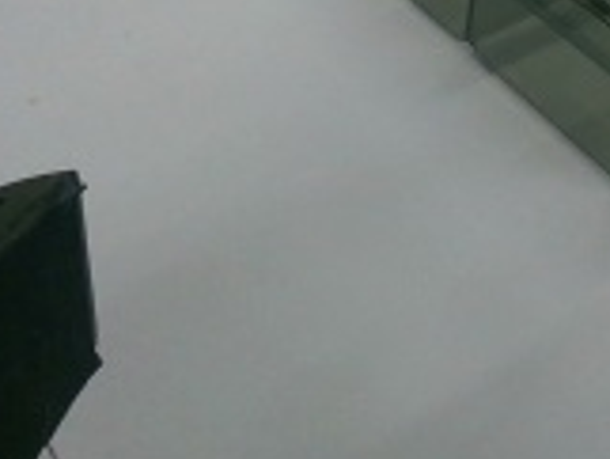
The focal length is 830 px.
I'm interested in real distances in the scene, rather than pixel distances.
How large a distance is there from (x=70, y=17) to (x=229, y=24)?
4.7 centimetres

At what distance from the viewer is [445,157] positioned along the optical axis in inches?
8.15

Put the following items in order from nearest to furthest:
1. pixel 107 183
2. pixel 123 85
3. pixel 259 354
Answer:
pixel 259 354
pixel 107 183
pixel 123 85

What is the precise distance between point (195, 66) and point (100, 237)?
0.06 m

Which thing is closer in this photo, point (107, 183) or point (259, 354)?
point (259, 354)

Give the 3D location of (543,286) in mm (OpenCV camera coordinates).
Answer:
(54, 13, 184)

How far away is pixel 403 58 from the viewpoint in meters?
0.23

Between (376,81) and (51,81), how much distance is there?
0.292 feet

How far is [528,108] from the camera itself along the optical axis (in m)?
0.22

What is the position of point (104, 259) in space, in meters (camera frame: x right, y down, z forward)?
(-0.045, 0.006, 0.193)

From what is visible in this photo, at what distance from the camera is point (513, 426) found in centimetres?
16.5

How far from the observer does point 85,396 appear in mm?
173

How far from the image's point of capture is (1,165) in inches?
8.30

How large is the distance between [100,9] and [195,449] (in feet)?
0.46

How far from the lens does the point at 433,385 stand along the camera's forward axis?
0.17 meters

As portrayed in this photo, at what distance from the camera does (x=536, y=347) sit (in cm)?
17.5

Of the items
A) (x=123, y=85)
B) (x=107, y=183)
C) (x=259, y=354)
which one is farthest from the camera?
(x=123, y=85)

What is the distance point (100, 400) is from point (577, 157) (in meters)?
0.13

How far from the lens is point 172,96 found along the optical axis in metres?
0.22

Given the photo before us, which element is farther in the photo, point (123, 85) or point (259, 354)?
point (123, 85)

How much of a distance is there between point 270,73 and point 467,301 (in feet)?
0.29

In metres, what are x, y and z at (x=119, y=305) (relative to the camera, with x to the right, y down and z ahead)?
(-0.040, 0.016, 0.185)
